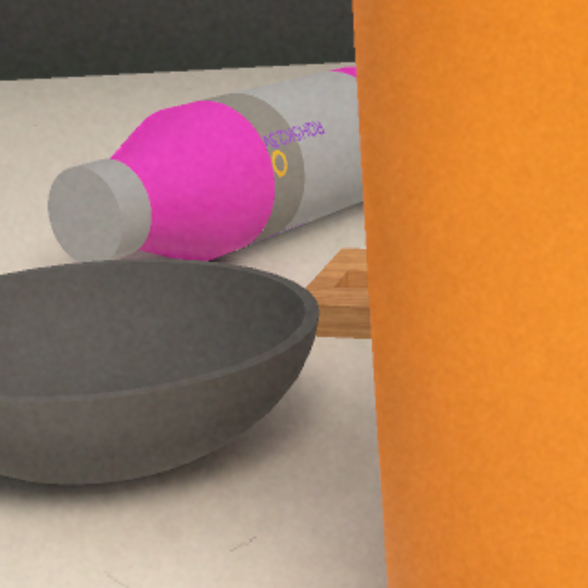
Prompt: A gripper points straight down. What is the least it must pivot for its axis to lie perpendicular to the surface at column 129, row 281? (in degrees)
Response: 75 deg.

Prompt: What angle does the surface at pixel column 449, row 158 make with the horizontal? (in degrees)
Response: 89 deg.

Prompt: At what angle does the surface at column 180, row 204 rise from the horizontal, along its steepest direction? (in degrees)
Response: 90 deg.

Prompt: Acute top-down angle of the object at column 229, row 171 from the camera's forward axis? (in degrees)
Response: 35 deg.

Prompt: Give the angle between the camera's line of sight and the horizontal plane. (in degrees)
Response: 17 deg.

